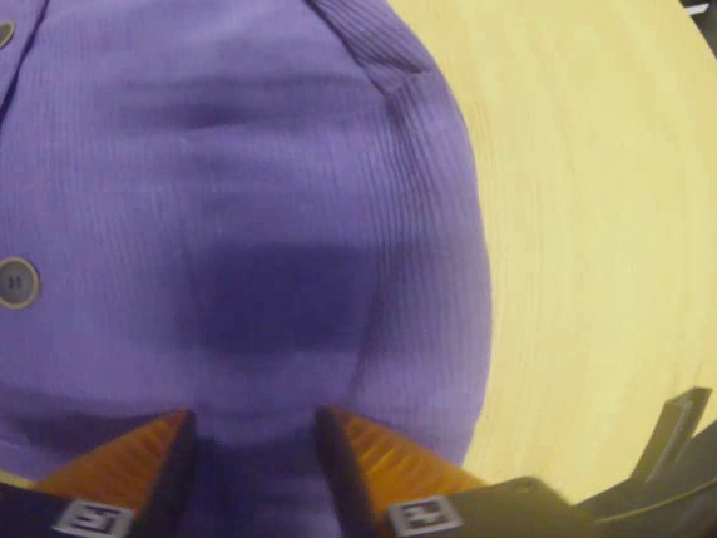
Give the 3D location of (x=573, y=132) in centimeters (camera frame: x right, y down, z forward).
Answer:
(11.8, -7.4, 17.9)

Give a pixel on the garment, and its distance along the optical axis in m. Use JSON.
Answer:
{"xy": [166, 147], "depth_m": 0.119}

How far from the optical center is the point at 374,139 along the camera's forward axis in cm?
13.6

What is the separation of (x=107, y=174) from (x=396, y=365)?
12.5cm

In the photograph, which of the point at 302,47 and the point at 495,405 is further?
the point at 495,405

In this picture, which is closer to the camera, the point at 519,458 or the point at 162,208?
the point at 162,208

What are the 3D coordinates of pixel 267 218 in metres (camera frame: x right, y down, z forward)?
(-0.029, -0.018, 0.127)

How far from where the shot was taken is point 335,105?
13.3 cm

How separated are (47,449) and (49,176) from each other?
0.12m

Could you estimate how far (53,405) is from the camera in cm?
10.6

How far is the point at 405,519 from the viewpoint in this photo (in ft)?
0.24

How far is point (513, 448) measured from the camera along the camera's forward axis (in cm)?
16.3

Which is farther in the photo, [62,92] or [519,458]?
[519,458]

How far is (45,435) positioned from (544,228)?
0.23m

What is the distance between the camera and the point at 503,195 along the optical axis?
0.17m

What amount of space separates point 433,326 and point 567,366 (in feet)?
0.29

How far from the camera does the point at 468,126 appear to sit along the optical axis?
16.4 centimetres

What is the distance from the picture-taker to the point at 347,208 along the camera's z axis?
5.29 inches
